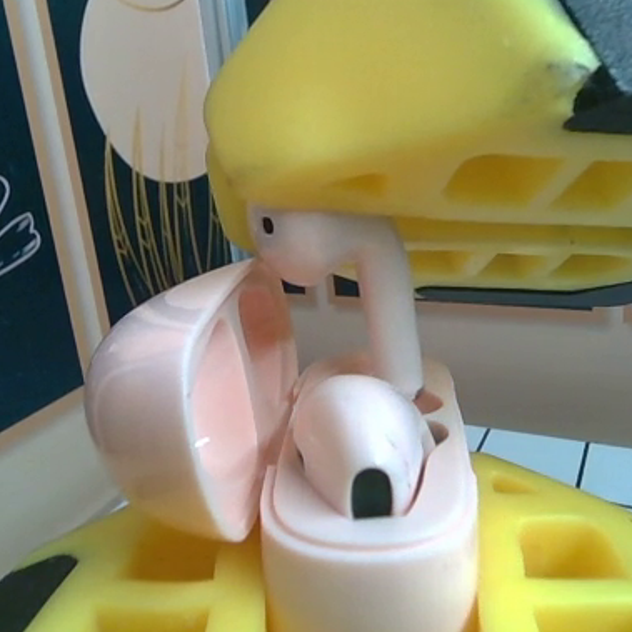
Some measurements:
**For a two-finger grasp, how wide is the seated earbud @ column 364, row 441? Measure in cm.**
Approx. 1.4 centimeters.

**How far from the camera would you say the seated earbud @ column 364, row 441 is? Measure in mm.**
Approx. 61 millimeters.

